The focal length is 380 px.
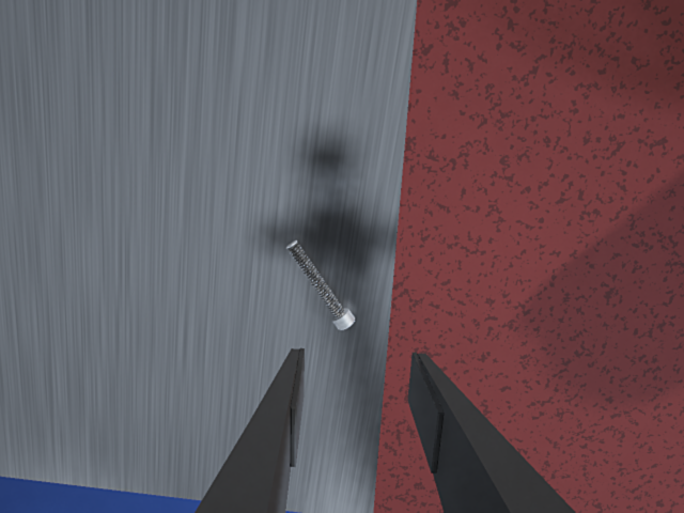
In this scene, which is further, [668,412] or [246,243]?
[668,412]

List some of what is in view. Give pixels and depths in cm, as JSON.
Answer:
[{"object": "bolt", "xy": [322, 288], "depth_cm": 16.9}]

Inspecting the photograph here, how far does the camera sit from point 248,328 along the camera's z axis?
180 millimetres

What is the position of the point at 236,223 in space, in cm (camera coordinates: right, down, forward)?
(-4.8, -1.5, 16.7)

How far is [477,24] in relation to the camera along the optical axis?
0.499 ft

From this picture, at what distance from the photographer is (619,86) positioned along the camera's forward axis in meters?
0.16

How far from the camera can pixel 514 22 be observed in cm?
15.3

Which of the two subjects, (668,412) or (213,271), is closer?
(213,271)

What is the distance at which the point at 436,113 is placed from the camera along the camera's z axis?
0.16m

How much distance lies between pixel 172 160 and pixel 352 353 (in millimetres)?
121

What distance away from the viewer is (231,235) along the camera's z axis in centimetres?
16.8

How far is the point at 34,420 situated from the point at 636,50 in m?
0.33

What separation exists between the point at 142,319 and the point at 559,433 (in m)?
0.22

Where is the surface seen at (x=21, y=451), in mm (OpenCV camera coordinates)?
(-172, 105, 192)

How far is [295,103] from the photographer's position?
0.512 ft

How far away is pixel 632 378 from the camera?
19.4 cm

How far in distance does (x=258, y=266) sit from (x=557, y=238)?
135 millimetres
